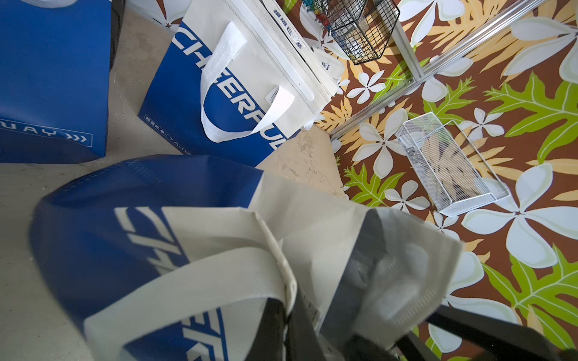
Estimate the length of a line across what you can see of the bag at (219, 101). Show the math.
True size ≈ 26.4 cm
Opposite edges: (180, 150), (286, 20)
Size in pixels = √((286 - 180)² + (150 - 20)²) = 168 px
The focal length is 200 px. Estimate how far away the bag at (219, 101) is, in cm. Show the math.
Depth = focal length × true size / size in pixels = 200 × 26.4 / 168 = 31.4 cm
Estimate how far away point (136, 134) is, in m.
0.344
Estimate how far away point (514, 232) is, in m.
0.507
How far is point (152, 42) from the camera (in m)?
0.440
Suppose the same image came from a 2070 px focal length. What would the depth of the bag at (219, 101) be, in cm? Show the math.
Depth = focal length × true size / size in pixels = 2070 × 26.4 / 168 = 325.3 cm
